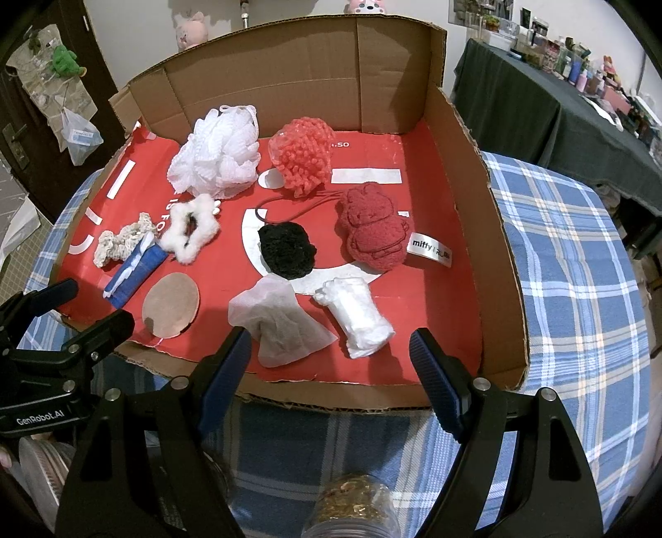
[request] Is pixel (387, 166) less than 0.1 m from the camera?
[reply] Nope
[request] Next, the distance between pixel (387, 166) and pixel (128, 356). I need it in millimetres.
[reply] Approximately 265 mm.
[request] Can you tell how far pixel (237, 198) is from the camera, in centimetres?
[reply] Pixel (237, 198) sits about 22.2 cm away.
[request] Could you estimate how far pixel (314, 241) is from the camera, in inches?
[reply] The depth is 7.5 in.
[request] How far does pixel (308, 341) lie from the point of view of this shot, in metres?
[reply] Looks like 0.146 m.
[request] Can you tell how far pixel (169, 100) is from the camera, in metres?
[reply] Roughly 0.215 m.
